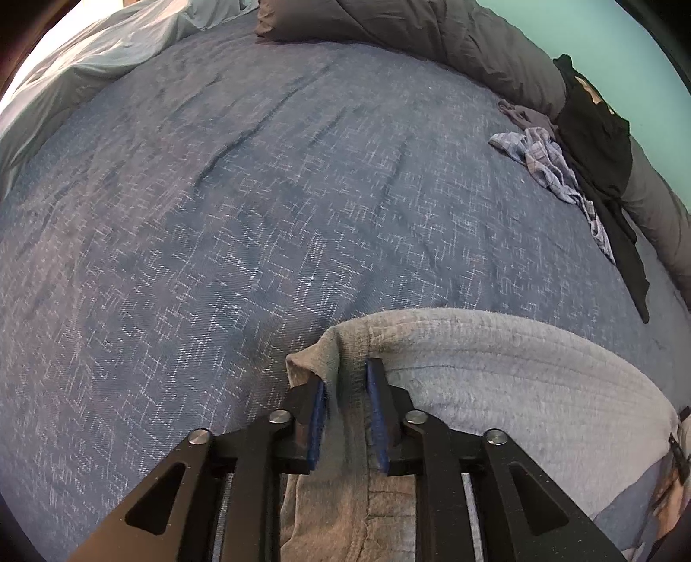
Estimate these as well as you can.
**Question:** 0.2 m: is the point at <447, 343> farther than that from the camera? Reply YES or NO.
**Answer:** NO

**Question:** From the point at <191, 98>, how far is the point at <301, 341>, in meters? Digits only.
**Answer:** 0.330

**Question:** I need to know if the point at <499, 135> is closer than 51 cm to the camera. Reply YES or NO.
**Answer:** YES

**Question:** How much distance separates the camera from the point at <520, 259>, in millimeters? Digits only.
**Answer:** 205

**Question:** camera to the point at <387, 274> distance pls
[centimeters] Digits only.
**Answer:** 17.5

